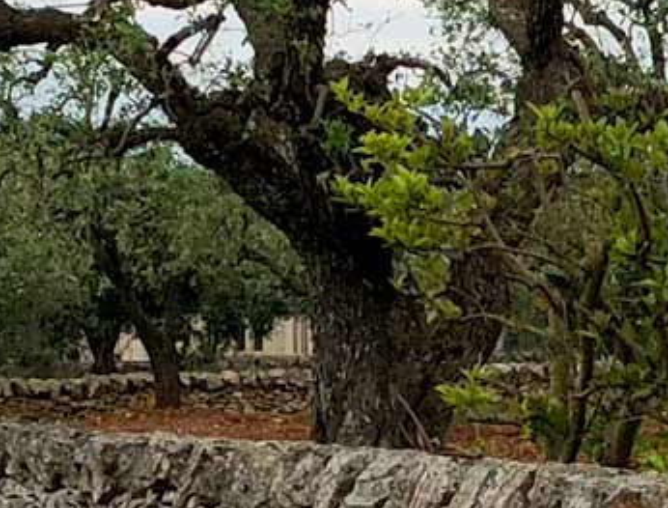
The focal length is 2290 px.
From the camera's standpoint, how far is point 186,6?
609 inches

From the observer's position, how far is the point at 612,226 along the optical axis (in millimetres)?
10541

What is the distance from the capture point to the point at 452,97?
49.7ft

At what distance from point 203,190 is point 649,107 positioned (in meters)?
20.4

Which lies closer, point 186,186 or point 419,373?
point 419,373

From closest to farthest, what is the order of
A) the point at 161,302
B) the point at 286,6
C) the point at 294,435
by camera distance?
the point at 286,6 < the point at 294,435 < the point at 161,302

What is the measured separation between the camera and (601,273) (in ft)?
35.0

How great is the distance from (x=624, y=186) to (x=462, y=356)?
23.7 ft

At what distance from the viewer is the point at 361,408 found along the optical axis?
17022 millimetres

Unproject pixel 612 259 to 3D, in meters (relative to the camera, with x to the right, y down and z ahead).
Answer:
(1.27, 0.03, 10.43)

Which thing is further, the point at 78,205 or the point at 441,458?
the point at 78,205

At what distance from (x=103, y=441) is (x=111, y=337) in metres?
33.9

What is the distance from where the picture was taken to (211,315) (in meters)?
45.2

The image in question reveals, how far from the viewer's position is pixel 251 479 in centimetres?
1109

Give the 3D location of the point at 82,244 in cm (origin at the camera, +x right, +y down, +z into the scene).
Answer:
(-315, -12, 2858)

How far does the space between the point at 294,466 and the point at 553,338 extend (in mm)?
1600

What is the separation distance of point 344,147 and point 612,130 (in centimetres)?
467

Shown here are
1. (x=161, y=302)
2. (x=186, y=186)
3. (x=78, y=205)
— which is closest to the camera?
(x=78, y=205)

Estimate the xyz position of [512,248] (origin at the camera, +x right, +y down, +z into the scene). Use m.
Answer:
(0.84, -0.03, 10.79)

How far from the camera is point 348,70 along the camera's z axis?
1597 cm

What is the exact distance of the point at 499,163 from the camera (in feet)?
35.8

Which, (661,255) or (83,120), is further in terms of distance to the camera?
(83,120)

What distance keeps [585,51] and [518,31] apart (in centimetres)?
47
